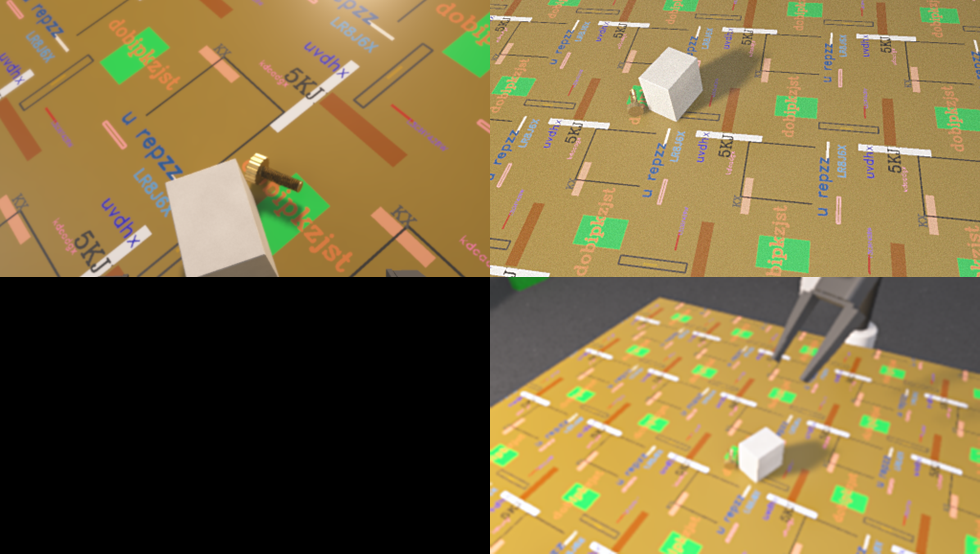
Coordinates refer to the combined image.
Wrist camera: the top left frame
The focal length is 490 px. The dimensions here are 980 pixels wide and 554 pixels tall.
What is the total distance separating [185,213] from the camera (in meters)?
0.258

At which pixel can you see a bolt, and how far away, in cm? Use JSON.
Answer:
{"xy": [263, 172], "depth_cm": 30.9}

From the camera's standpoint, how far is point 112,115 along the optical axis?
0.372 meters

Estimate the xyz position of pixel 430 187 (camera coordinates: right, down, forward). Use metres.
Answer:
(0.113, 0.030, 0.297)

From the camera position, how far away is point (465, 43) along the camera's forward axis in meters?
0.342

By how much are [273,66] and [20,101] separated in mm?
204

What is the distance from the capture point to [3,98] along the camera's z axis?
1.319 feet

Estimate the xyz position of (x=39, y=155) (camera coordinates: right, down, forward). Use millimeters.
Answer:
(-152, 12, 367)

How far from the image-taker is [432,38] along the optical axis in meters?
0.350

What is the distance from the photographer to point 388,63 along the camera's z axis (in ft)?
1.137

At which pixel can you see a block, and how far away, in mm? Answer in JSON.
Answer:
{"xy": [220, 233], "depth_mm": 249}

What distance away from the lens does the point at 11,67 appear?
418 millimetres

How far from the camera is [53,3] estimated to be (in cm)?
44.7
